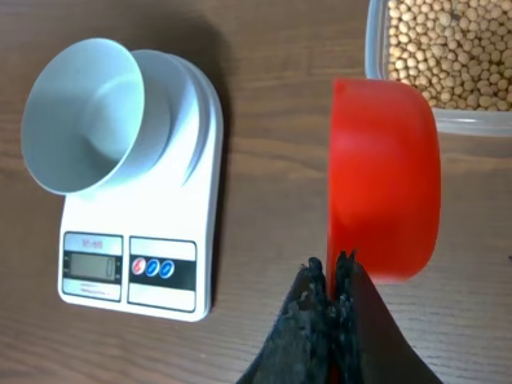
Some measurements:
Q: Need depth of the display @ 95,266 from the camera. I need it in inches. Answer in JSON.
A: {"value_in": 14.1}
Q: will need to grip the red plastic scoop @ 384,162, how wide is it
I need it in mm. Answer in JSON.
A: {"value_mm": 30}
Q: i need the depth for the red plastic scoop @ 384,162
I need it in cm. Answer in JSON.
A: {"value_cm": 10.7}
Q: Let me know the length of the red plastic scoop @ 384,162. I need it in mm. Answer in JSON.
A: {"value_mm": 55}
